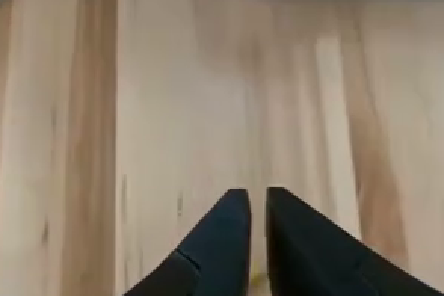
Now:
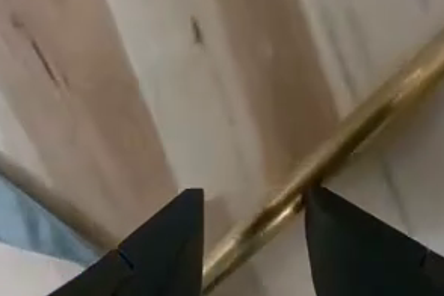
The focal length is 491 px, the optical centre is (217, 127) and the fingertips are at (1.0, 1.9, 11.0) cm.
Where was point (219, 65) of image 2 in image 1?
[51, 256]
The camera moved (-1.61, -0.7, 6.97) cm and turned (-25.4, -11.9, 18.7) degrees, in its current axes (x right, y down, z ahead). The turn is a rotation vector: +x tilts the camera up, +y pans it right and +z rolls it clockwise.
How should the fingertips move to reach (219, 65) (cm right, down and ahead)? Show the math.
Match in image 1: (51, 256)
Lens distortion: small
Without the rotation = (51, 256) rotated by (25.4, 11.9, -18.7) degrees = (173, 64)
Parallax in x = 173 - 219 = -46 px
Pixels from centre = 173 - 217 = -44 px
Depth = (focal length * move right - pixels from centre * move ahead) / parallax = (491 * (-1.61) - (-44) * 6.97) / (-46) = (-790.51 - (-306.68)) / (-46) = -483.83 / (-46) = 10.5 cm
Right of the camera = (x - centre x) * depth / focal length = (219 - 217) * 10.5 / 491 = 0.0 cm
Down from the camera = (y - centre y) * depth / focal length = (65 - 127) * 10.5 / 491 = -1.3 cm
From the fingertips = (right, down, depth) - fingertips = (0.0, -1.3, 10.5) - (1.0, 1.9, 11.0) = (-1.0, -3.2, -0.5) cm
Between the fingers? no
